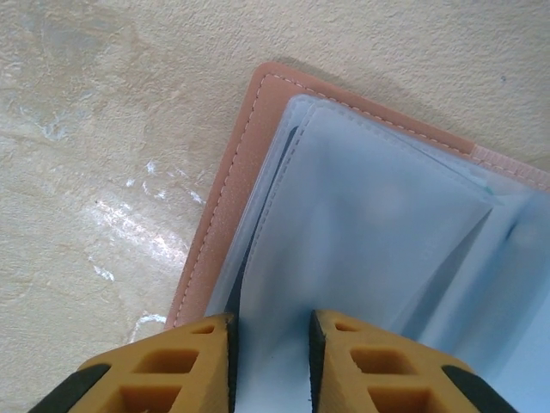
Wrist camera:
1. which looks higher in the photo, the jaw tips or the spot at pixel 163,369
the jaw tips
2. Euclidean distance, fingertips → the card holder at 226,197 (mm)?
39
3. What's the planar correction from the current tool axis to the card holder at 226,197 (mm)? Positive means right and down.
-14, -30
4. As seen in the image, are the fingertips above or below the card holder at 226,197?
below
